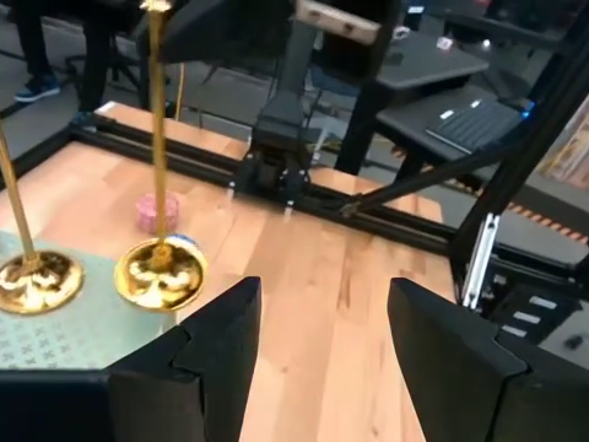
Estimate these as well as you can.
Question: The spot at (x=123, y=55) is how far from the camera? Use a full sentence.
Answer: The depth of the spot at (x=123, y=55) is 2.67 m.

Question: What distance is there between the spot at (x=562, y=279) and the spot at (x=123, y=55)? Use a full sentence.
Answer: The real-world distance between the spot at (x=562, y=279) and the spot at (x=123, y=55) is approximately 2.83 m.

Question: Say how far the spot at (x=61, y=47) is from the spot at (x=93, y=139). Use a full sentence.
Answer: The distance separating the spot at (x=61, y=47) and the spot at (x=93, y=139) is roughly 2.85 m.

